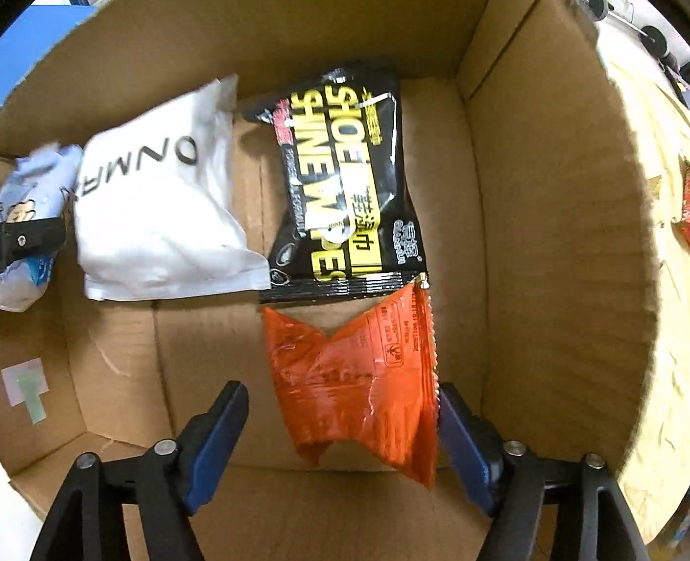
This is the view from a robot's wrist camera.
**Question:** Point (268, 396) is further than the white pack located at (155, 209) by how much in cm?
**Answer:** 5.2 cm

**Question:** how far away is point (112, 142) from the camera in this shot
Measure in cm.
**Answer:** 10.9 cm

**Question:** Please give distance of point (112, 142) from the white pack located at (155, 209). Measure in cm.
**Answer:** 5.8 cm

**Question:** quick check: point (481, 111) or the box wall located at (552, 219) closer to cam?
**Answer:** The box wall located at (552, 219)

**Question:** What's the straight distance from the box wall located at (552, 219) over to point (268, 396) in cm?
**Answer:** 16.4 cm

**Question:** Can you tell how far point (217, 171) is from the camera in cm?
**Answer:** 13.1 cm

